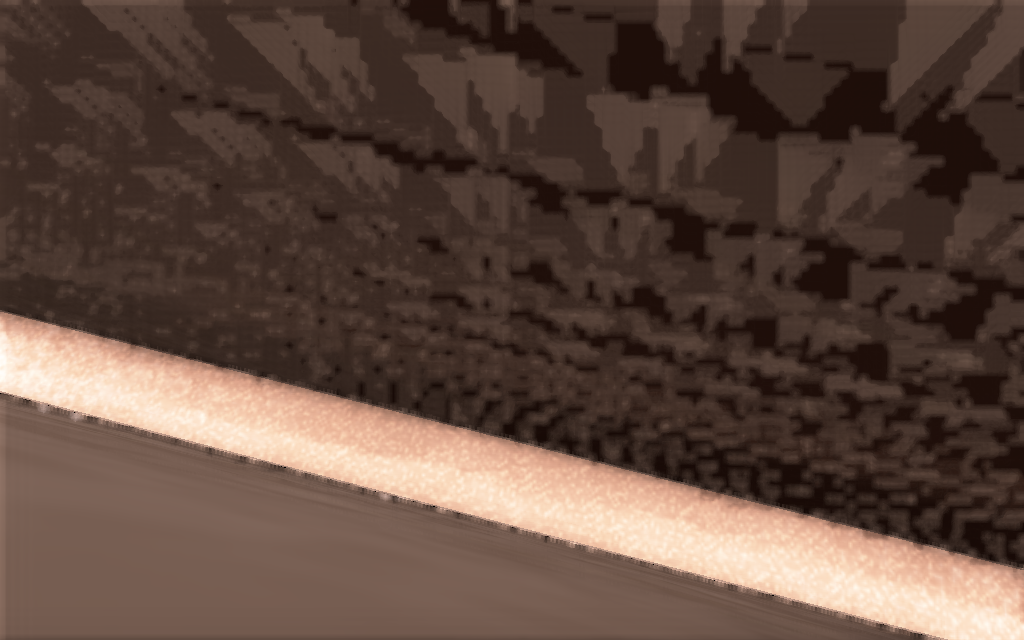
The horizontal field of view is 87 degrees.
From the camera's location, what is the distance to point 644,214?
127 mm

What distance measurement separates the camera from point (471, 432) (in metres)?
0.535

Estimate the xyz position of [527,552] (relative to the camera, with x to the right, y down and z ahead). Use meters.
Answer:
(0.004, 0.062, 0.143)

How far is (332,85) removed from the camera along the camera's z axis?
0.364 feet

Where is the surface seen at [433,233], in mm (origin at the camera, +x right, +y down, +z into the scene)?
(-24, -26, 162)

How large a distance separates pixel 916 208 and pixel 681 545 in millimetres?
471

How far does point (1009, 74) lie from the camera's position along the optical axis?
0.245ft

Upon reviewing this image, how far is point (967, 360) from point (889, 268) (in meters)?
0.060

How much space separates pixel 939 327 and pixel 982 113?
80mm

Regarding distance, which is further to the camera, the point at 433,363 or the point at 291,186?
the point at 433,363

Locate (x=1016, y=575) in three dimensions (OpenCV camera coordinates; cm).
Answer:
(47.3, 24.0, 50.3)

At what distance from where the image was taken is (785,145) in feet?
0.317

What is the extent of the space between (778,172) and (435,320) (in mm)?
164

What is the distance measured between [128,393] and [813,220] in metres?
0.626

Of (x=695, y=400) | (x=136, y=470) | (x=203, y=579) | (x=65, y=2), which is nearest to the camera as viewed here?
(x=203, y=579)

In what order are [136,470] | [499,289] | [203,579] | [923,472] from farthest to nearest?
[923,472], [499,289], [136,470], [203,579]

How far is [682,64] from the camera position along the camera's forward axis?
86 mm

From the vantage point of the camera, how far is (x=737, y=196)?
0.369 ft

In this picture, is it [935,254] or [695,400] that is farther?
[695,400]

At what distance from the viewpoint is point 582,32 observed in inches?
3.35

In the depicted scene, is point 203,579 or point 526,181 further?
point 526,181

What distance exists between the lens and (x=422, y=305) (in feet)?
0.740

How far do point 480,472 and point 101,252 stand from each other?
0.358 meters
